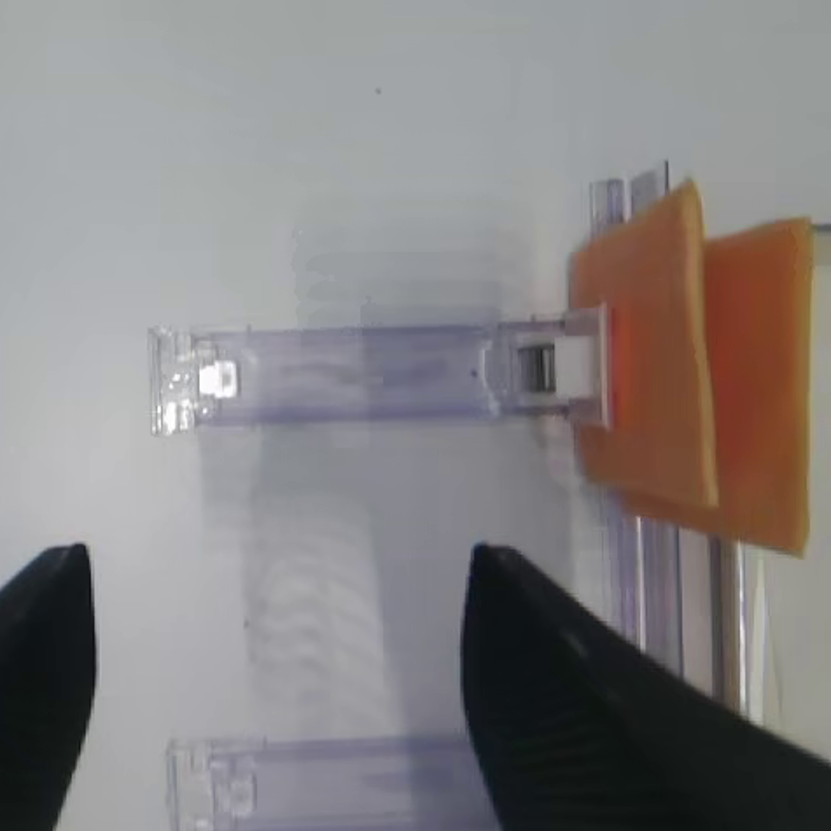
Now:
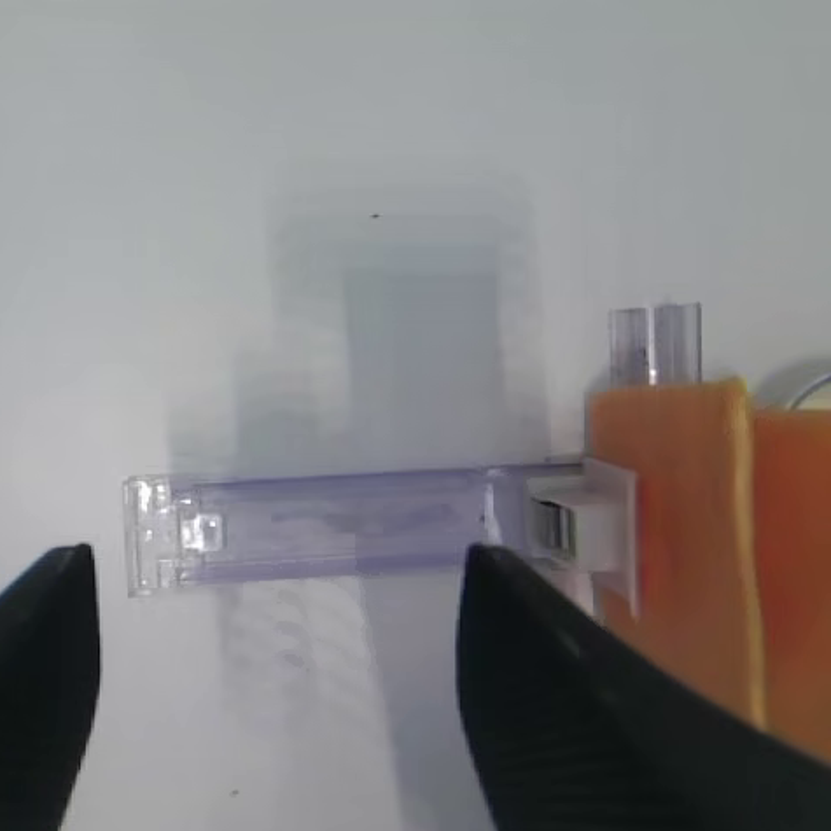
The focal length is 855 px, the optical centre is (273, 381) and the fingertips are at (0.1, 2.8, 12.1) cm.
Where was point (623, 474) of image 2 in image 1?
[596, 310]
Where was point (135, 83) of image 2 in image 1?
out of view
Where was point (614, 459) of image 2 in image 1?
[590, 302]
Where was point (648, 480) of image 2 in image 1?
[617, 309]
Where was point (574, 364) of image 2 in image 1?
[557, 237]
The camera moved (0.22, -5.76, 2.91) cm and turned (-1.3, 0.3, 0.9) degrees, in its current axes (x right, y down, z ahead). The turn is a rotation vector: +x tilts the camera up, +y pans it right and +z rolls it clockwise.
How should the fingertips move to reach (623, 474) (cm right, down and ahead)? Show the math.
Same point in image 1: (596, 310)
Lens distortion: small
Corrected for the turn = (596, 310) rotated by (1.3, -0.3, -0.9) degrees = (590, 286)
Shift in y = 286 - 474 = -188 px
Pixels from centre = 286 - 381 = -95 px
Depth = (focal length * move down - pixels from centre * move ahead) / shift = (855 * (-5.76) - (-95) * 2.91) / (-188) = (-4924.8 - (-276.45)) / (-188) = -4648.35 / (-188) = 24.7 cm
Right of the camera = (x - centre x) * depth / focal length = (623 - 273) * 24.7 / 855 = 10.1 cm
Down from the camera = (y - centre y) * depth / focal length = (474 - 381) * 24.7 / 855 = 2.7 cm
Offset = (right, down, depth) - fingertips = (10.1, 2.7, 24.7) - (0.1, 2.8, 12.1) = (10.0, -0.1, 12.6) cm
If I closed now, would that point be between the fingertips? no
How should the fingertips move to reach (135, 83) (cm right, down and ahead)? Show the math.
Same point in image 1: out of view, so can't triangulate
Estimated depth ~ 28.2 cm
Right of the camera = (x - centre x) * depth / focal length = (135 - 273) * 28.2 / 855 = -4.6 cm
Down from the camera = (y - centre y) * depth / focal length = (83 - 381) * 28.2 / 855 = -9.8 cm
Offset = (right, down, depth) - fingertips = (-4.6, -9.8, 28.2) - (0.1, 2.8, 12.1) = (-4.7, -12.6, 16.1) cm
If I closed now, would that point be between the fingertips? no
